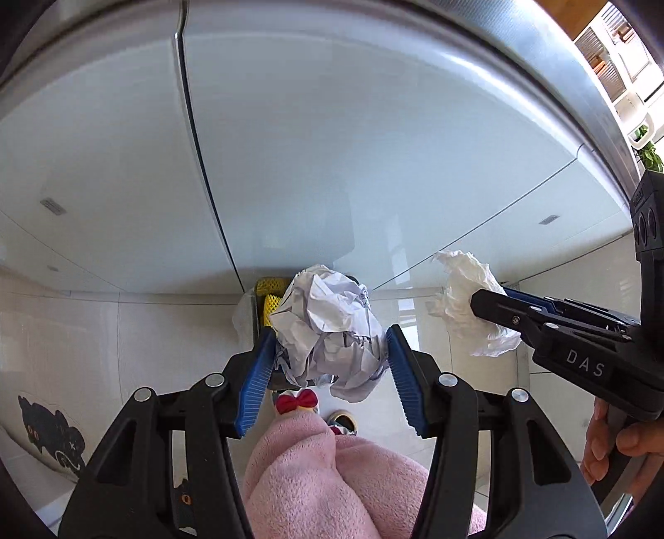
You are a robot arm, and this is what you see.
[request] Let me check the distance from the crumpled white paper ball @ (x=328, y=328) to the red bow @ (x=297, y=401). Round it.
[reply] approx. 63 centimetres
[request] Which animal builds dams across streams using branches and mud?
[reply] Beavers build dams across streams using branches and mud.
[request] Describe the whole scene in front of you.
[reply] You are looking down at a pale tiled floor beside glossy white cabinets, with crumpled white paper between two black gripper jaws that have blue pads. Someone in fluffy pink clothing stands below, and a hand on the right holds a second black gripper with a crumpled white tissue-like piece. Black cat pictures decorate the area at the lower left.
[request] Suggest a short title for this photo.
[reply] Picking Up Crumpled Paper
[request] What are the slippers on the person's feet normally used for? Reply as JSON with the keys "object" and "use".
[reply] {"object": "slippers", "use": "keeping feet warm and comfortable indoors"}
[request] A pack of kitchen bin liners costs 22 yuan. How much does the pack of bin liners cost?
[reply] The pack of bin liners costs 22 yuan.
